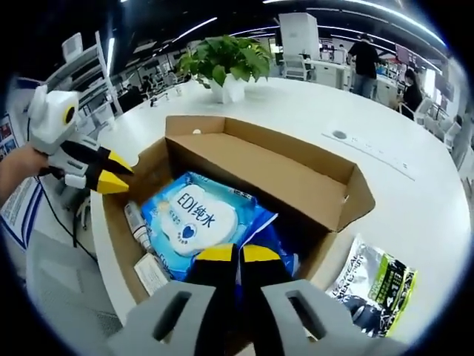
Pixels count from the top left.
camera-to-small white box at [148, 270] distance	0.12 metres
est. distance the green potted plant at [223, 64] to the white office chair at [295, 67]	2.93 metres
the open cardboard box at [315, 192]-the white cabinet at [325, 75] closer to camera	the open cardboard box
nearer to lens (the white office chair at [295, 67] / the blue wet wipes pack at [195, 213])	the blue wet wipes pack
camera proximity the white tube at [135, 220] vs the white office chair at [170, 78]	the white tube
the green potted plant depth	0.45 metres
